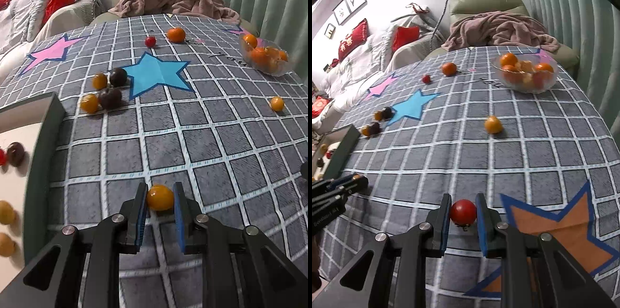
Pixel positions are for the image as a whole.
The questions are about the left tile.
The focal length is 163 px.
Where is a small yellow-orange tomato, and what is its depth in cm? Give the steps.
Location: (160, 197)
Endpoints: (159, 211), (162, 184)
Apparent size = sqrt((162 - 159)^2 + (211 - 184)^2) = 27 px
Actual size: about 2.0 cm
Distance from the camera = focal length * actual size / apparent size = 163 * 2.0 / 27 = 12.1 cm
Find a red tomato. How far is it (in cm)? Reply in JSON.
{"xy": [150, 42], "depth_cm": 27.1}
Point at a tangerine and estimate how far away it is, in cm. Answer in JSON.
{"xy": [176, 34], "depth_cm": 28.0}
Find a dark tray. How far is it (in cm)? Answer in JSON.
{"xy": [44, 134], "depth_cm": 13.9}
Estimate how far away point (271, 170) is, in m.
0.15
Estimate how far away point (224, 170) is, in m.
0.15
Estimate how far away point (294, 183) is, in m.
0.14
